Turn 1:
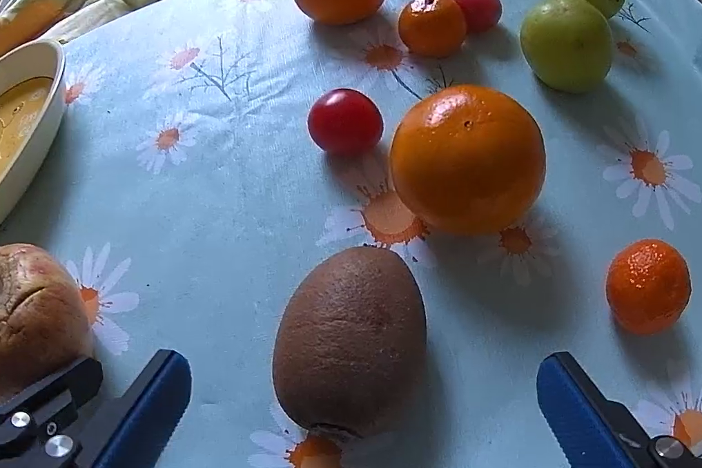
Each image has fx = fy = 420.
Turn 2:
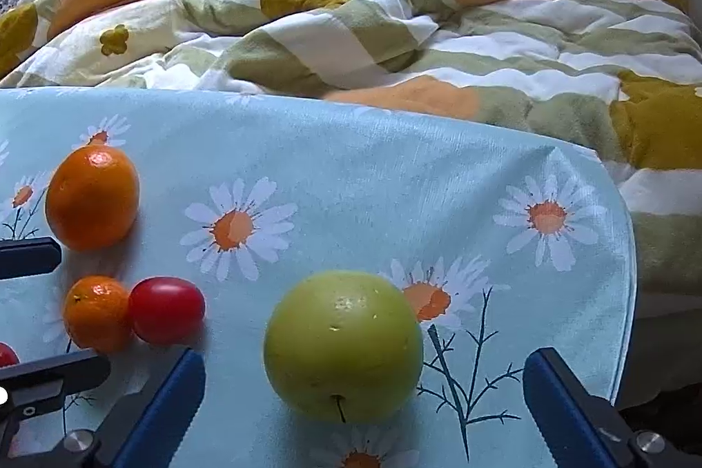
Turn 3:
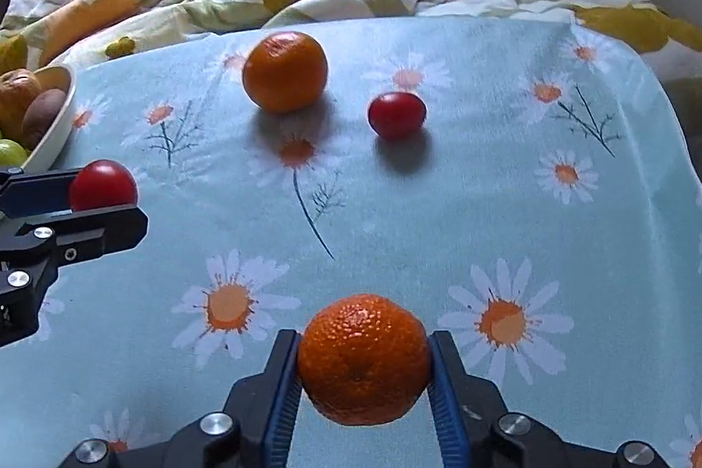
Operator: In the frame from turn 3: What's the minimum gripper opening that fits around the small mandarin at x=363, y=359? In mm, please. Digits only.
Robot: 34
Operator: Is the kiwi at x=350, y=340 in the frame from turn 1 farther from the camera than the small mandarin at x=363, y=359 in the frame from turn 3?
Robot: Yes.
